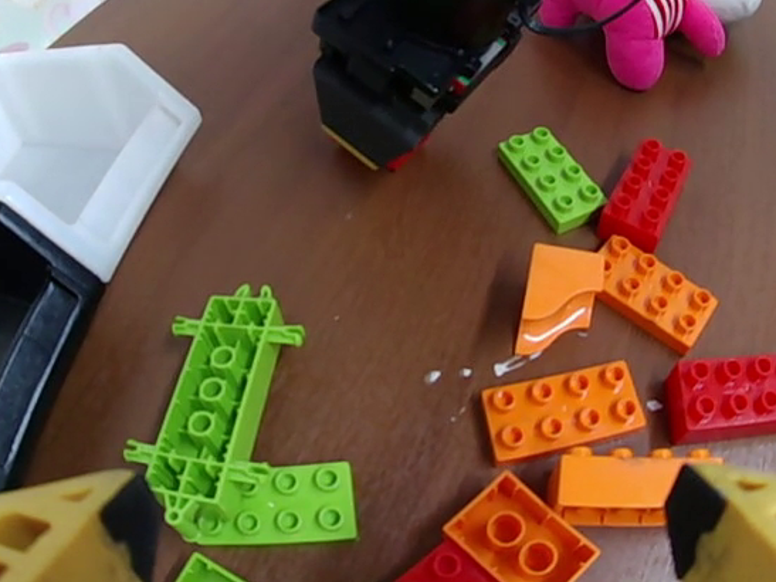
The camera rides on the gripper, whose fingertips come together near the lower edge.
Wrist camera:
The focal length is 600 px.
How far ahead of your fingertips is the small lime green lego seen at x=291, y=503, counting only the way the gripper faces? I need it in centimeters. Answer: Approx. 7.9 centimeters.
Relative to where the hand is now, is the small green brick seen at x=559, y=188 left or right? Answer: Should be right.
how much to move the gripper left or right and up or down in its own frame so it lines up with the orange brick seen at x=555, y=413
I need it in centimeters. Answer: In gripper coordinates, pointing the fingers straight at the orange brick seen at x=555, y=413 calls for a shift of 6.2 centimeters to the right and 8.2 centimeters down.
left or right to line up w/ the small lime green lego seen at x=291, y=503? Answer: left
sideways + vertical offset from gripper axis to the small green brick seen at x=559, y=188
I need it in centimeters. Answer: It's 8.4 centimeters to the right and 3.4 centimeters down.
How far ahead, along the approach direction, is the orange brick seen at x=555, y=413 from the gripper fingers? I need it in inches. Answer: I'd say 4.2 inches.
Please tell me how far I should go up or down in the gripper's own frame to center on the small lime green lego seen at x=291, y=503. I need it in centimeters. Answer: The gripper should go 10.2 centimeters down.
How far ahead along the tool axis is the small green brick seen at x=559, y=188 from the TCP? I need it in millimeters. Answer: 221 millimeters ahead.
